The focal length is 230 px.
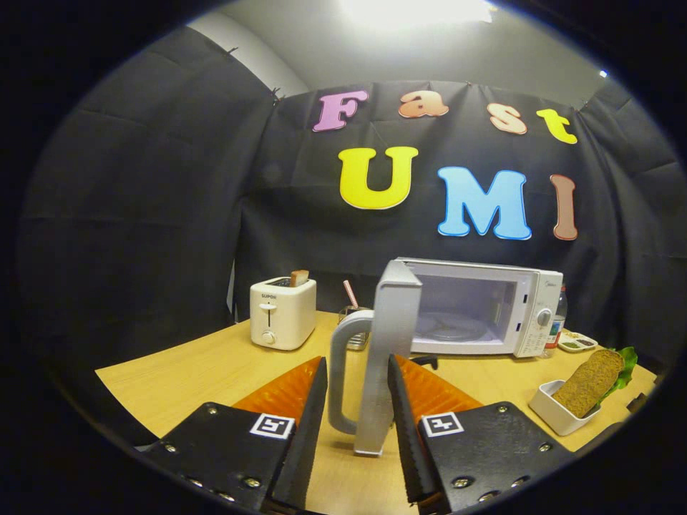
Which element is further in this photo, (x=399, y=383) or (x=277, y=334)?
(x=277, y=334)

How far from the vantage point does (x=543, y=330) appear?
0.353 metres

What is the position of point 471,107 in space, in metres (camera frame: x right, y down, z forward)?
(0.551, -0.787, 0.722)

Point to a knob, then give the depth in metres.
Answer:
(544, 317), 0.349 metres

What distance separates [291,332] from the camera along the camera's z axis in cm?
50.4

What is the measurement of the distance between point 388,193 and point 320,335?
1.944 feet

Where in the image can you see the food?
(590, 383)

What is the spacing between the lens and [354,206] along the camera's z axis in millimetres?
848

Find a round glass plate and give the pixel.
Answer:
[450,329]

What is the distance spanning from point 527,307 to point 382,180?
0.679 meters

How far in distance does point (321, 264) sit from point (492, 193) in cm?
70.6

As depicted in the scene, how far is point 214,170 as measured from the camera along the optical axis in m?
0.804

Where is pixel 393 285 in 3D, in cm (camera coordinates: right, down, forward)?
(3.0, 1.9, 13.9)

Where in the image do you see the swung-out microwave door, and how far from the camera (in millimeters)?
[388,344], 139 millimeters

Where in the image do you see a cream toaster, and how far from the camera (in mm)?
(283, 312), 499 mm

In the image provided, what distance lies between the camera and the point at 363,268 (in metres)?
0.841

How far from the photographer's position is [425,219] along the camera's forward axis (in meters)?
0.768

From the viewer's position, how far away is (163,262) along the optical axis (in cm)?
65.8

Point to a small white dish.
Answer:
(549, 411)

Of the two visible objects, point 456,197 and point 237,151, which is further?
point 237,151

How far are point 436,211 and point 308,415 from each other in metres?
0.803

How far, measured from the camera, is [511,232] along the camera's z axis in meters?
0.654
